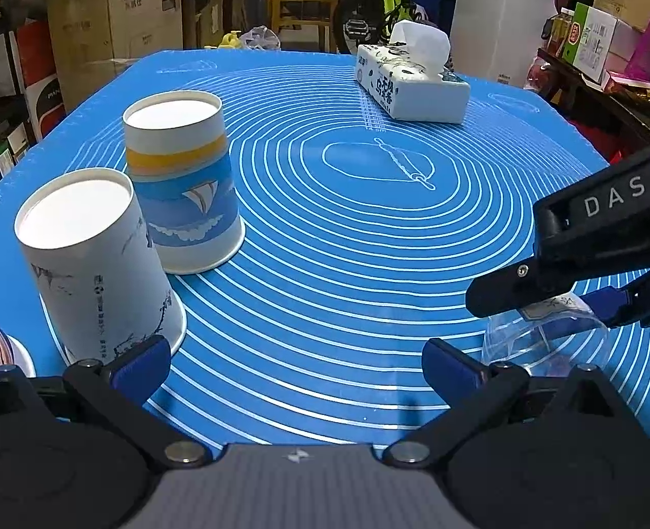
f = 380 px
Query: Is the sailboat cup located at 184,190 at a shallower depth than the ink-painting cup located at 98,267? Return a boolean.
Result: False
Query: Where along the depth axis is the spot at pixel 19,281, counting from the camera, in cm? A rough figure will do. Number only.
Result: 18
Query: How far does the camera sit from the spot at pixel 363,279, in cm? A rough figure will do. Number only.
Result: 22
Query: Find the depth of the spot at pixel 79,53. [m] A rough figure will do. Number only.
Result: 0.76
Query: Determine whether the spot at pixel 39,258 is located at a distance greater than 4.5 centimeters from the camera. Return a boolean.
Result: True
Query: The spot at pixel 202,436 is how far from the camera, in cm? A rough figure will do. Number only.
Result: 14
